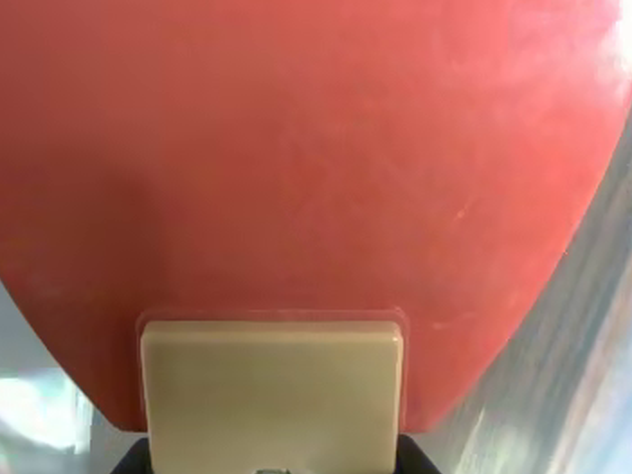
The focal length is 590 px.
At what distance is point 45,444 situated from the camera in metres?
0.212

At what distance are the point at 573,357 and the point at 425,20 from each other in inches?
5.68

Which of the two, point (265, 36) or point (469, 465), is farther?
point (469, 465)

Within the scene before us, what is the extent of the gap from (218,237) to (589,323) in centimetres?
14.3

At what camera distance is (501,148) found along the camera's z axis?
0.249 ft

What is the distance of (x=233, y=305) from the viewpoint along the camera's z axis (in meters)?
0.078

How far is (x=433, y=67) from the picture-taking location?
7.2 cm

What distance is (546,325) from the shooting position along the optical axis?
7.14 inches

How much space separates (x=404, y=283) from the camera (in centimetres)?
7.9

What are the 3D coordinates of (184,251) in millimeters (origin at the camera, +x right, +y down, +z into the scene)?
(-17, 2, 76)

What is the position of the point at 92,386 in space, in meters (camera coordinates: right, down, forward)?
(-0.033, 0.022, 0.083)

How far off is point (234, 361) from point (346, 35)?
1.69 inches

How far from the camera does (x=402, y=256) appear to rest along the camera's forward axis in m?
0.078

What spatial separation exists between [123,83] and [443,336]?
5.4 cm

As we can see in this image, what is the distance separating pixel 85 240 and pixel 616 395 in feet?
0.561

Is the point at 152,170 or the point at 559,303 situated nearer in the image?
the point at 152,170

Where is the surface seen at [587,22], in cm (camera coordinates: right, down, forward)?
(3.2, -2.5, 7.2)

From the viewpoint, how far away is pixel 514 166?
0.077m

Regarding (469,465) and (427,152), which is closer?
(427,152)

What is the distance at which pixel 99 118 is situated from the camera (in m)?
0.072
